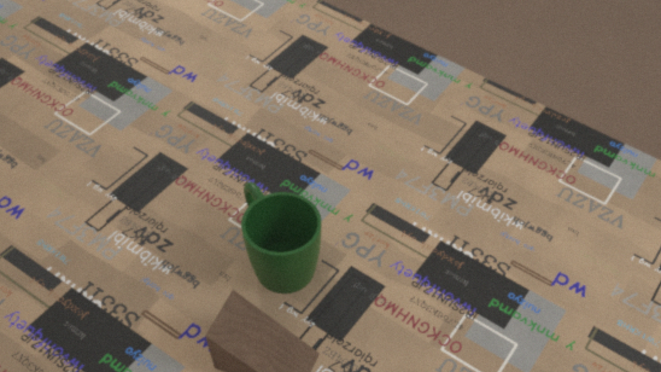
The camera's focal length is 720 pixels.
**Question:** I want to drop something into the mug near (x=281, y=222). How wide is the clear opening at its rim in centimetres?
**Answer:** 6.6 centimetres

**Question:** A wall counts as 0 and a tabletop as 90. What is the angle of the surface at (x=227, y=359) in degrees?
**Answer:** 1°

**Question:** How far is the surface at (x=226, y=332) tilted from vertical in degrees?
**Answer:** 54°

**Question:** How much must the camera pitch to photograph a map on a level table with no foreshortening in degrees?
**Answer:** 41°

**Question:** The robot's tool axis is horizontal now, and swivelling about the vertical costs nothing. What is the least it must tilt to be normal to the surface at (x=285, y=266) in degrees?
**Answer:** 3°

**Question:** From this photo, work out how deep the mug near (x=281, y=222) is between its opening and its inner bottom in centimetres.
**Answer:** 6.7 centimetres

